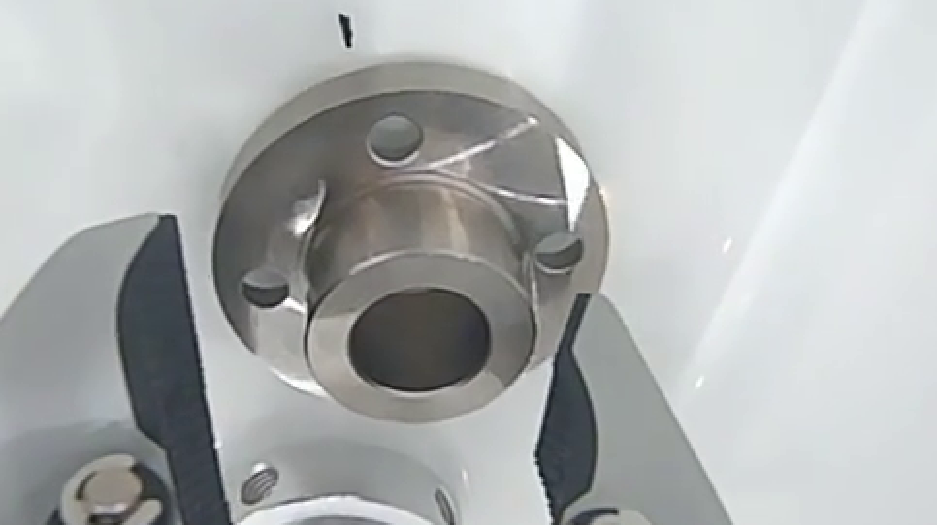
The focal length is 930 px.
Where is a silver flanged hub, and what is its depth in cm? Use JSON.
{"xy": [412, 250], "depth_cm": 11.6}
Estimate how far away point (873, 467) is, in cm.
17.7
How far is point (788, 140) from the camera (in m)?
0.133
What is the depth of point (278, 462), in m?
0.165
